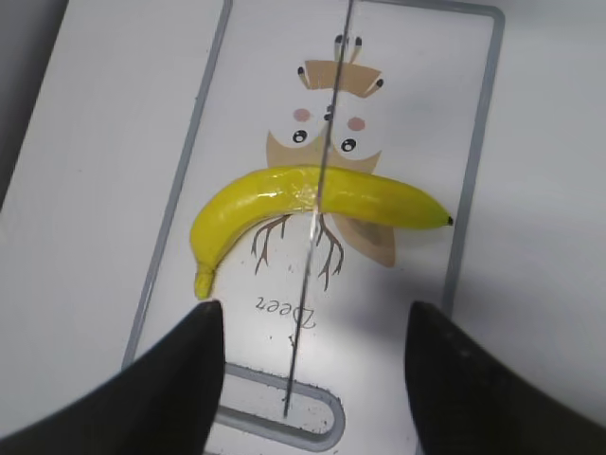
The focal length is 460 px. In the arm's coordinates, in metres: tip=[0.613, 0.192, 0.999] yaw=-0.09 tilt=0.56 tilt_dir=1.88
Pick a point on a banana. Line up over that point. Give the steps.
Banana: pixel (379, 198)
Where the gripper would land: (381, 308)
Offset right in the picture ≈ 0.003 m
Offset up in the picture ≈ 0.071 m
Picture right, in the arm's axes = (cos(yaw), sin(yaw)) = (cos(-0.09), sin(-0.09)) = (0.996, -0.090)
Picture up, in the arm's axes = (-sin(yaw), cos(yaw)) = (0.090, 0.996)
Move = offset right × picture right + offset up × picture up = 0.003 × (0.996, -0.090) + 0.071 × (0.090, 0.996) = (0.009, 0.070) m
Target = tip + move = (0.613, 0.192) + (0.009, 0.070) = (0.622, 0.262) m
Distance to move = √(0.009² + 0.070²) = 0.071 m
Lined up before moving (within 0.02 m)? 0.071 ≥ 0.02, so no
